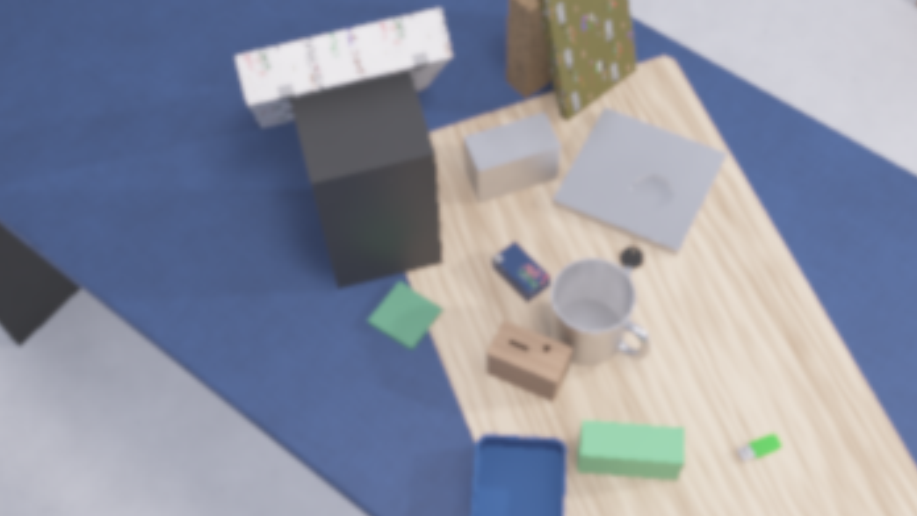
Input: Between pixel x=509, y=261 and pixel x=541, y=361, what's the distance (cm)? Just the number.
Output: 12.4
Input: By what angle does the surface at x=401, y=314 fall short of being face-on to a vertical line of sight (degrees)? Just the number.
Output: 0
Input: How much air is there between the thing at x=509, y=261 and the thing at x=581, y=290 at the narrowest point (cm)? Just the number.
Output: 2.4
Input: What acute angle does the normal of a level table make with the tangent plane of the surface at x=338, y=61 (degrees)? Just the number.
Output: 57
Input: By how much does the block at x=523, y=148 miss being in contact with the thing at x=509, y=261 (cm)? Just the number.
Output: 6.4
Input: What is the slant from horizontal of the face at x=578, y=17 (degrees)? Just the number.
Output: 73
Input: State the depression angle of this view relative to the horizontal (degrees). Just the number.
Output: 60
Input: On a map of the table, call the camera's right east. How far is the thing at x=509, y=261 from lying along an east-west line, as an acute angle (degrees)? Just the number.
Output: 50
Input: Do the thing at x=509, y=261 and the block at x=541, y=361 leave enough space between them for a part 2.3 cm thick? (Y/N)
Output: Y
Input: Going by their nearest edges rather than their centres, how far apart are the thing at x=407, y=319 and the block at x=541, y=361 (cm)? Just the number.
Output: 6.6
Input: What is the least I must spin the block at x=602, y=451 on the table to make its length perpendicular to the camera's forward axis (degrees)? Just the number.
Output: 5
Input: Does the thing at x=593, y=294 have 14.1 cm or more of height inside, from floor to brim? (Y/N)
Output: N
